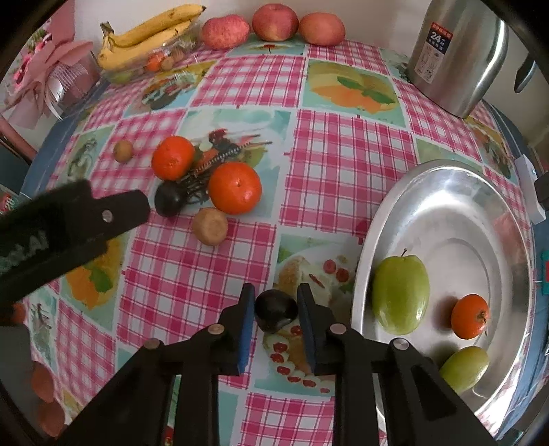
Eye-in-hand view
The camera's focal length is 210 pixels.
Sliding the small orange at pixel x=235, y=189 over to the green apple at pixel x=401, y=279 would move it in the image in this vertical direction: down.
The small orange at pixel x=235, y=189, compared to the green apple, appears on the left side in the image.
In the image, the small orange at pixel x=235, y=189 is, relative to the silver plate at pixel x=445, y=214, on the left.
